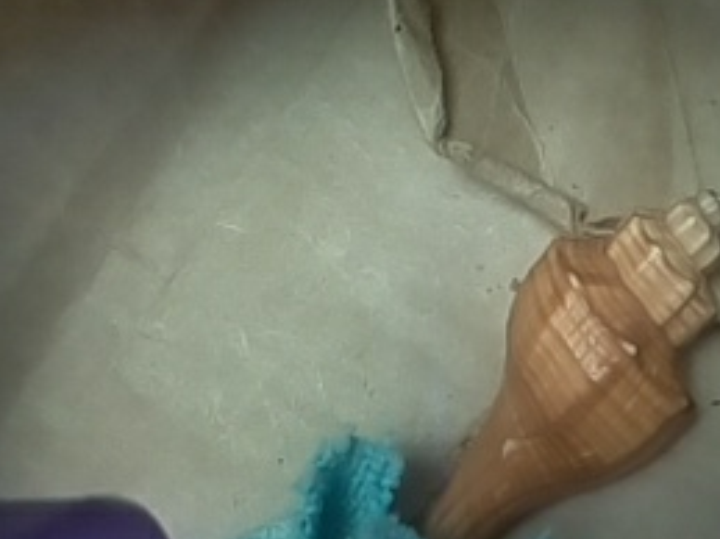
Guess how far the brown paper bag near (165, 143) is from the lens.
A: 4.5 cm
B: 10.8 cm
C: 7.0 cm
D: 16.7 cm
D
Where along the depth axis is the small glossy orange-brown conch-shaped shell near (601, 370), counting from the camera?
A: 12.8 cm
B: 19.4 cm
A
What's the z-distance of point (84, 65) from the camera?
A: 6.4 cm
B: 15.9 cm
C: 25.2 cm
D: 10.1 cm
B
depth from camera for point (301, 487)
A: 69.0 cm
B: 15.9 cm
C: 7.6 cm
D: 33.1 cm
B
